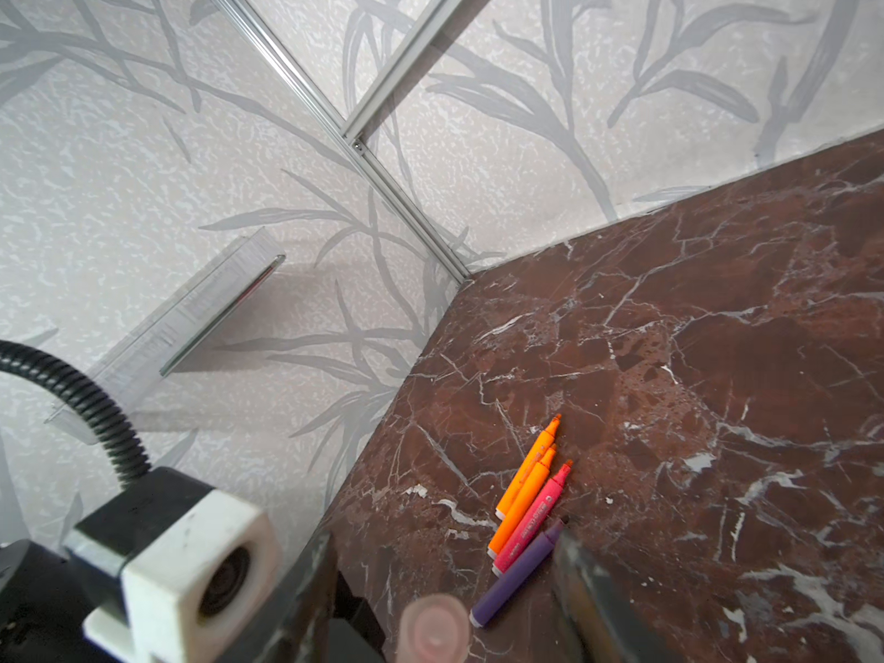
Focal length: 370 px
Horizontally speaking, would a leftward step take the gripper away from the pink pen @ (547, 498)?
Yes
Please determine whether the purple pen @ (543, 544) exceeds 100 mm in straight-line distance from the gripper's fingertips.
Yes
